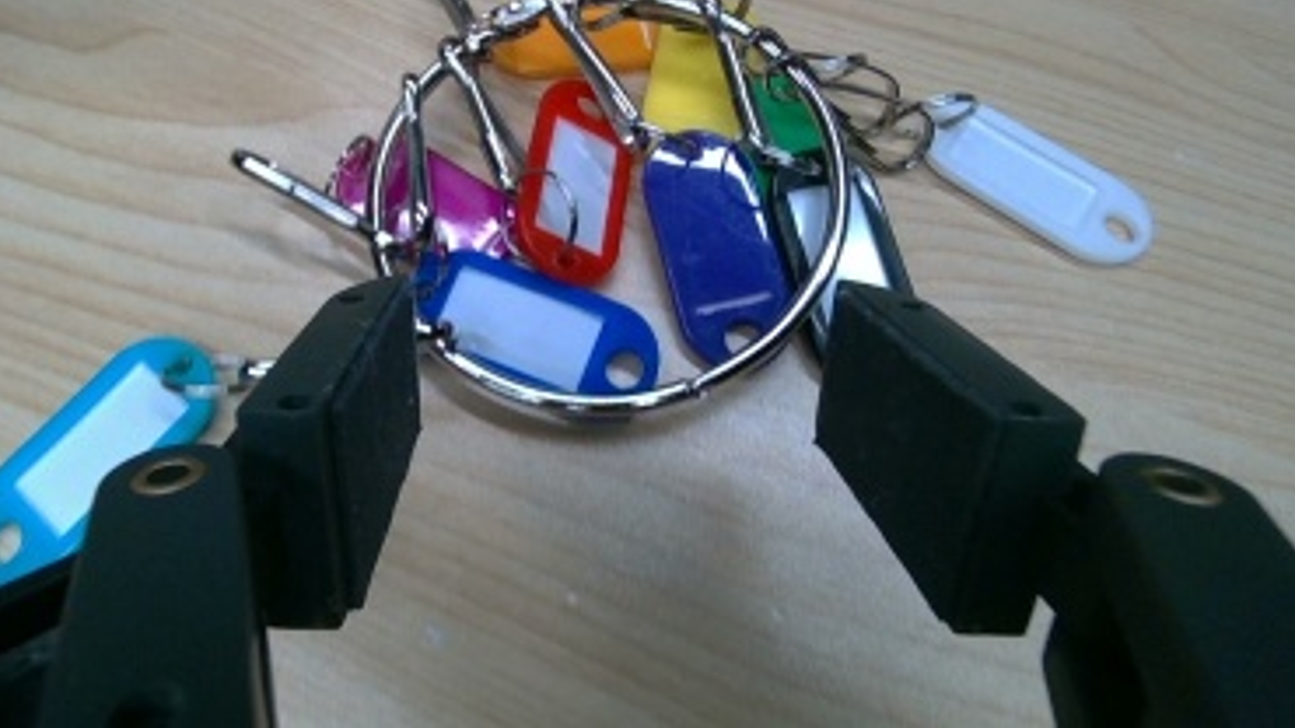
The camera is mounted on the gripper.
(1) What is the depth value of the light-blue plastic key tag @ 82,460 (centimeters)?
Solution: 12.8 cm.
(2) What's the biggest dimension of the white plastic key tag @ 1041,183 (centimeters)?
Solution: 4.7 cm.
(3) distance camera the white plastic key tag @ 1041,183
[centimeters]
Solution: 15.3 cm.
